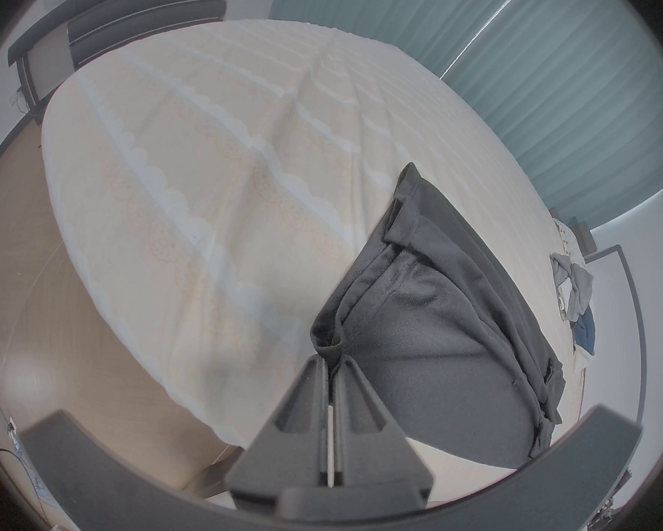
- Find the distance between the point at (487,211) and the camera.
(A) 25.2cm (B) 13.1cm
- A
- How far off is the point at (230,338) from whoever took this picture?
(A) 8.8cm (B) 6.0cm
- A
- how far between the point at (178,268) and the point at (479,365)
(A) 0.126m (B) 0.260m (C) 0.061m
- B
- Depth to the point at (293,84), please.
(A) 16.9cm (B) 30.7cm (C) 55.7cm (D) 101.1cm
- A
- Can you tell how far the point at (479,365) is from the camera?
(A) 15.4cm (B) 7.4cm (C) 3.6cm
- A
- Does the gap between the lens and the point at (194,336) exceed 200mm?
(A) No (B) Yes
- A
